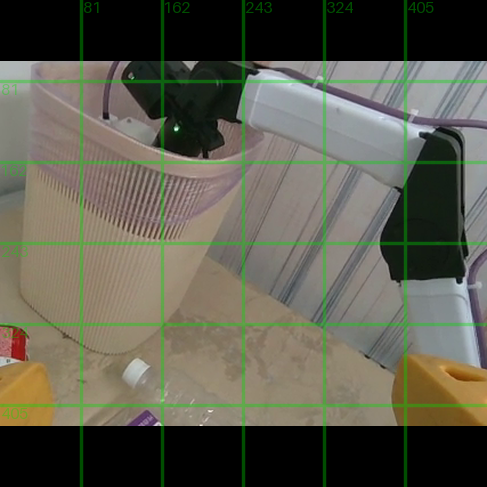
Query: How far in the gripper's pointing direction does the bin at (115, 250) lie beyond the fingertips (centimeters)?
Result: 34.7 centimetres
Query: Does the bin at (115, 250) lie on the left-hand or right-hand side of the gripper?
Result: left
